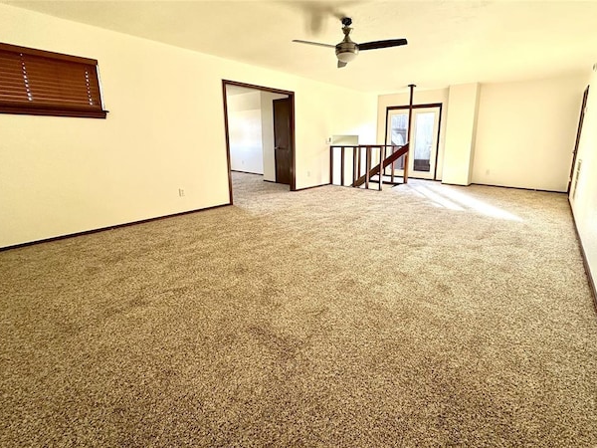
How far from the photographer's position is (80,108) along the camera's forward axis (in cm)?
351

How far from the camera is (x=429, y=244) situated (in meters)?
3.24

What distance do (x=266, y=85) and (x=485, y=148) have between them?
529 cm

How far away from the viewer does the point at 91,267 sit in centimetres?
280

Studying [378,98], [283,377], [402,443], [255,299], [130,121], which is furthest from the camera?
[378,98]

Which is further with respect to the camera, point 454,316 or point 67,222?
point 67,222

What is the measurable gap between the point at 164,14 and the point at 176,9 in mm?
211

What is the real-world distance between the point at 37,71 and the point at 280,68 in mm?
3392

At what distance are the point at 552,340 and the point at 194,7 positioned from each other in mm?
3906

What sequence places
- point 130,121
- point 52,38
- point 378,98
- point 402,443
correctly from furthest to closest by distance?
point 378,98 → point 130,121 → point 52,38 → point 402,443

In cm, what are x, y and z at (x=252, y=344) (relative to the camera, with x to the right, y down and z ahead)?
(-26, 68, 170)

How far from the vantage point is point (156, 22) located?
10.9 ft

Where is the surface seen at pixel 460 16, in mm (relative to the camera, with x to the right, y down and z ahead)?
(1661, -2129, 3054)

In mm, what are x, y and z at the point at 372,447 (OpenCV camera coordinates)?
(277, 831, 1115)

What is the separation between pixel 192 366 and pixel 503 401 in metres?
1.46

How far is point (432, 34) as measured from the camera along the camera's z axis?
3556 millimetres

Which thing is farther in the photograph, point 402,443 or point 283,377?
point 283,377

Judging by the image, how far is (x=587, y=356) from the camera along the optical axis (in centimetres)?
155

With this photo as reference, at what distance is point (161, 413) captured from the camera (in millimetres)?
1284

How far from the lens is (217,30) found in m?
3.53

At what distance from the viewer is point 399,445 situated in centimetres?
112

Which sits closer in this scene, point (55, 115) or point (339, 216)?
point (55, 115)

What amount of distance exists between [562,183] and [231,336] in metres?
7.58
